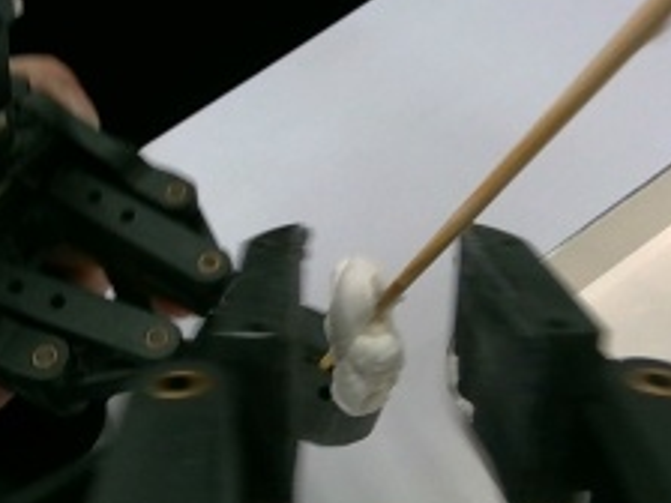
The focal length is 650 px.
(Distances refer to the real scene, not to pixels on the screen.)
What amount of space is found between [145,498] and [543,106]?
302 mm

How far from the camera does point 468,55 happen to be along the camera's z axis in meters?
0.382

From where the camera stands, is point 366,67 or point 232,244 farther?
point 366,67

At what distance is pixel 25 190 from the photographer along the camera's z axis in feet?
0.431

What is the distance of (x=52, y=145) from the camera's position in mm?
135

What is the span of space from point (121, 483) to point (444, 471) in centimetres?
17.2

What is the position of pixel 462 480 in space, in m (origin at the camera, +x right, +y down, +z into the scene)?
(0.039, 0.071, 0.203)

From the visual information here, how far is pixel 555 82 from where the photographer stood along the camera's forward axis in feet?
1.064

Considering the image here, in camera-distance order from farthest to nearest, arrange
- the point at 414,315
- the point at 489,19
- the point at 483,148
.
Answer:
the point at 489,19 → the point at 483,148 → the point at 414,315

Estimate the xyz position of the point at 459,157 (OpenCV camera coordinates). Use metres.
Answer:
(0.060, -0.046, 0.317)

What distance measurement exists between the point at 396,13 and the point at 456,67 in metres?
0.115

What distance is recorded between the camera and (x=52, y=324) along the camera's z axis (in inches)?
4.74

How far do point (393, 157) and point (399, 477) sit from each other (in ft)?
0.586

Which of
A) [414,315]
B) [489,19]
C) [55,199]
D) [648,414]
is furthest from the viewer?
[489,19]

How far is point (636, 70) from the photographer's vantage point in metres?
0.302

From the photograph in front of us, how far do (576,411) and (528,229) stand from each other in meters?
0.204

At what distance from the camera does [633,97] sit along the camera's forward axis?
29.0cm

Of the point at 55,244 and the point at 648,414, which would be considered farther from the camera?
the point at 55,244

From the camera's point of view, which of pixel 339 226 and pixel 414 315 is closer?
pixel 414 315

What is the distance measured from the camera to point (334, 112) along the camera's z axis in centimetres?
40.6

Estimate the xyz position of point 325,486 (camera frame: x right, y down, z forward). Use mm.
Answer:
(-4, 80, 223)

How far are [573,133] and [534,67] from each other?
2.65 inches

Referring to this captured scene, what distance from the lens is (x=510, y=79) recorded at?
0.344 meters
